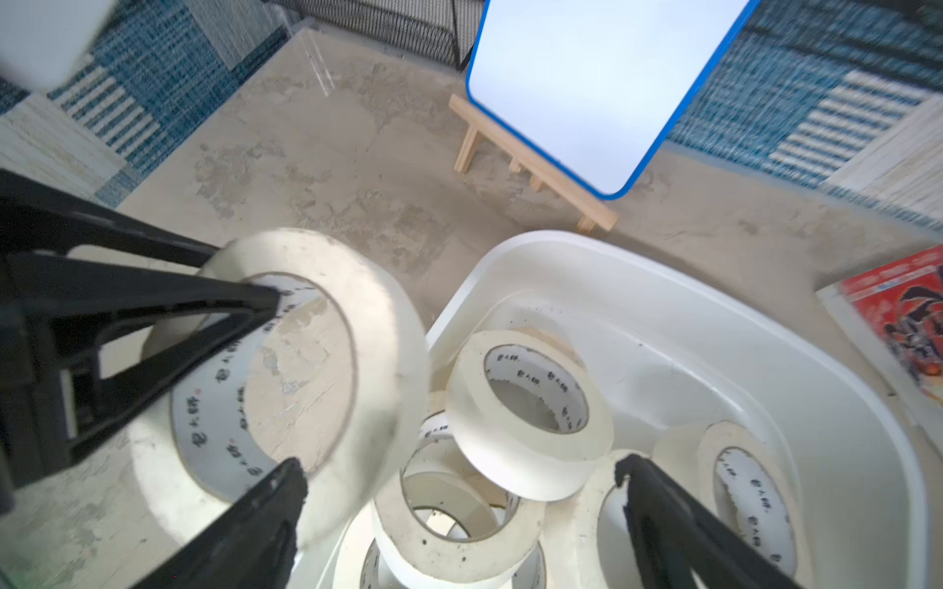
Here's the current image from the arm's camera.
If something struck the large shallow white plastic tub at x=685, y=357 on its left as seen in the photo, would the large shallow white plastic tub at x=685, y=357 move toward the middle or the edge of the frame?
the edge
From the camera's view, if the gripper moved a little rightward, would the space between it and the roll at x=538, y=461 get smaller or larger?
smaller
